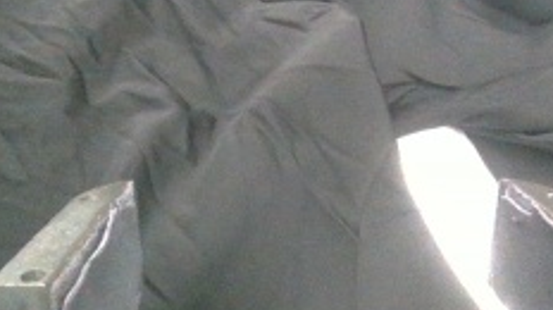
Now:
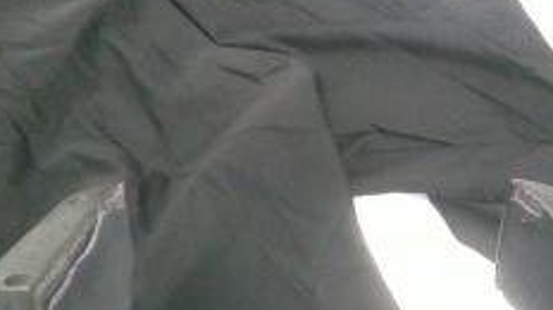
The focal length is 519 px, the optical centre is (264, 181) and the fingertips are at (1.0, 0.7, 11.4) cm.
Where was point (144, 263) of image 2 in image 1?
[192, 194]
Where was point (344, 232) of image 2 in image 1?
[387, 174]
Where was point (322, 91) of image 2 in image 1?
[366, 37]
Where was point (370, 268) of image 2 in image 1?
[412, 211]
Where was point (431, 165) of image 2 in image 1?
[470, 104]
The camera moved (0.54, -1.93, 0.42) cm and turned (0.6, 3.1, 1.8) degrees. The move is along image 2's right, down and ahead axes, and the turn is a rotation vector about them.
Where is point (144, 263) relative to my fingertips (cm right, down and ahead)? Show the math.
Same point in image 1: (192, 194)
Lens distortion: small
Corrected for the turn = (192, 194) rotated by (-0.6, -3.1, -1.8) degrees = (164, 202)
Disparity in y = 202 - 263 = -61 px
Pixels from centre = 202 - 181 = 21 px
Depth = (focal length × move down - pixels from centre × move ahead) / disparity = (519 × (-1.93) - 21 × 0.42) / (-61) = (-1001.67 - 8.82) / (-61) = -1010.49 / (-61) = 16.6 cm
Right of the camera = (x - centre x) × depth / focal length = (144 - 264) × 16.6 / 519 = -3.8 cm
Down from the camera = (y - centre y) × depth / focal length = (263 - 181) × 16.6 / 519 = 2.6 cm
Offset = (right, down, depth) - fingertips = (-3.8, 2.6, 16.6) - (1.0, 0.7, 11.4) = (-4.8, 1.9, 5.2) cm
Between the fingers? no
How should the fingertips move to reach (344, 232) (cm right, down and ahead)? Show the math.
Same point in image 1: (387, 174)
Lens distortion: small
Corrected for the turn = (387, 174) rotated by (-0.6, -3.1, -1.8) degrees = (357, 176)
Disparity in y = 176 - 232 = -56 px
Pixels from centre = 176 - 181 = -5 px
Depth = (focal length × move down - pixels from centre × move ahead) / disparity = (519 × (-1.93) - (-5) × 0.42) / (-56) = (-1001.67 - (-2.1)) / (-56) = -999.57 / (-56) = 17.8 cm
Right of the camera = (x - centre x) × depth / focal length = (344 - 264) × 17.8 / 519 = 2.7 cm
Down from the camera = (y - centre y) × depth / focal length = (232 - 181) × 17.8 / 519 = 1.7 cm
Offset = (right, down, depth) - fingertips = (2.7, 1.7, 17.8) - (1.0, 0.7, 11.4) = (1.7, 1.0, 6.4) cm
Between the fingers? no
